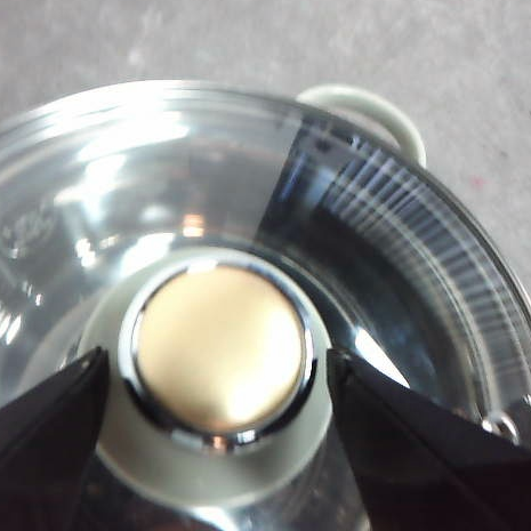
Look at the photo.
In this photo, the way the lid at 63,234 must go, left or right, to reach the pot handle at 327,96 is right.
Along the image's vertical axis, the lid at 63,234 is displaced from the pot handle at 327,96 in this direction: down.
